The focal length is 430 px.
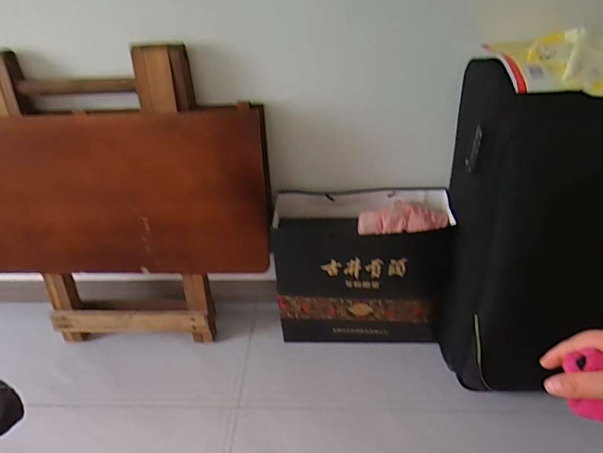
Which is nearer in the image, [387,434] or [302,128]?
[387,434]

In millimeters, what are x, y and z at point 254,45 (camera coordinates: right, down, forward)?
(-124, -478, 1144)

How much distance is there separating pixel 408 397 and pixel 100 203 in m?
0.756

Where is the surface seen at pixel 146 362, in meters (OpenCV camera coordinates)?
(-0.370, 0.325, 1.033)

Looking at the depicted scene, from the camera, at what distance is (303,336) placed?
3.475 feet

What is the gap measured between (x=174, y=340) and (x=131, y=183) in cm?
41.7

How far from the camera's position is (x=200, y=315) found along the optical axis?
40.30 inches

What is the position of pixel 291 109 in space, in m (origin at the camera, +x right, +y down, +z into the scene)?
(-0.024, -0.281, 1.045)

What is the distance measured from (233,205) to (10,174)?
1.481 ft

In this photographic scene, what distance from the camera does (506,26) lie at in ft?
3.961

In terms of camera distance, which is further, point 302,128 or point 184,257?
point 302,128

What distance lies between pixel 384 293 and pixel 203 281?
1.347 feet

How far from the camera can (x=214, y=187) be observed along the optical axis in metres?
0.874

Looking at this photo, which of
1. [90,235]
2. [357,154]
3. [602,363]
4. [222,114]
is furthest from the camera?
[357,154]

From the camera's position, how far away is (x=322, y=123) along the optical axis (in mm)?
1044

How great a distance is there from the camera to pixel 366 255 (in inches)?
34.46

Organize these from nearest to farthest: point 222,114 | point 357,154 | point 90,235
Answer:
point 222,114 < point 90,235 < point 357,154

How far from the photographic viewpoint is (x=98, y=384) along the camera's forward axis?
0.998 m

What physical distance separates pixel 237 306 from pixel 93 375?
37.7 cm

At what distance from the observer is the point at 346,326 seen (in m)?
1.018

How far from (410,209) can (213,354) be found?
22.60 inches

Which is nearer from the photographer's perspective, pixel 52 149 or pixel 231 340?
pixel 52 149

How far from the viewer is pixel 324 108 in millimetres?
1031
